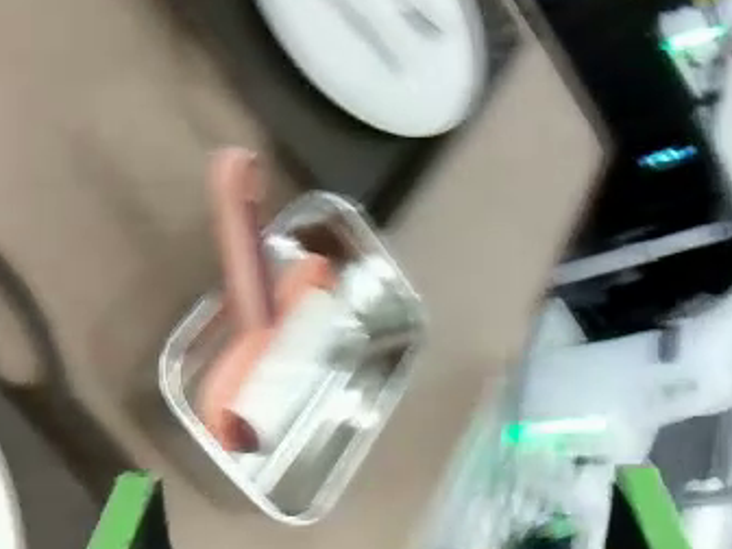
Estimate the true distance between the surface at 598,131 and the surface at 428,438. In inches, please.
Just about 20.6 in.

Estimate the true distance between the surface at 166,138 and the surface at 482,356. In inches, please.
Just about 12.6 in.

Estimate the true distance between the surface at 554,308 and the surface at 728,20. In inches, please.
Just about 45.5 in.

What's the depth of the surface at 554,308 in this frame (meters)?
That's 1.018 m.

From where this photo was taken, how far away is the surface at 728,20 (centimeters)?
Depth: 172.1 cm.

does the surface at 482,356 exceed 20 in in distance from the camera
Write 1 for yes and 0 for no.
1

